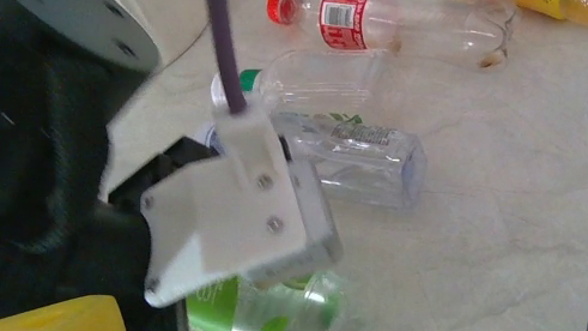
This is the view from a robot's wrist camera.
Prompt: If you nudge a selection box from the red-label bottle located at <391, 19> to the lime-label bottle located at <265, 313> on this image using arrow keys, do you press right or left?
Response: left

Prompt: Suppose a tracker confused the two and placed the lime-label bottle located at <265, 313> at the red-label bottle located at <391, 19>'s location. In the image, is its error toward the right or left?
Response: right

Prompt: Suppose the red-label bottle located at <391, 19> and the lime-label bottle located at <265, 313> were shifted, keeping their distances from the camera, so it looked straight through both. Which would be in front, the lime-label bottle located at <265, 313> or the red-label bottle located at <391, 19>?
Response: the lime-label bottle

